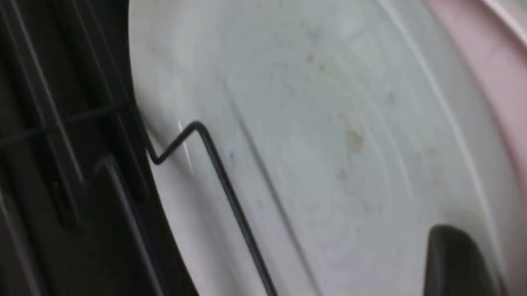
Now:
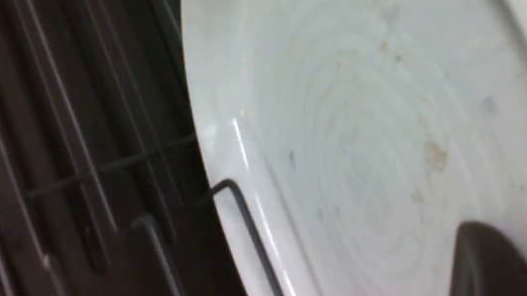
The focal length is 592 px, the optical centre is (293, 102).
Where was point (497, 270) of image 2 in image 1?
on the gripper
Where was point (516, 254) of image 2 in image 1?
on the gripper
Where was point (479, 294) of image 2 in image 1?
on the gripper
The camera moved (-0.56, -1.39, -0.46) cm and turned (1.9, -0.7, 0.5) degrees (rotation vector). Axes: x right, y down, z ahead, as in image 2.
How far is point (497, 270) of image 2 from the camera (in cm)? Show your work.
Match in image 1: it moves with the camera, so can't triangulate
Depth ≈ 9.2 cm
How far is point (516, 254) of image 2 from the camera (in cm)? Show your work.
Match in image 1: it moves with the camera, so can't triangulate
Depth ≈ 9.8 cm
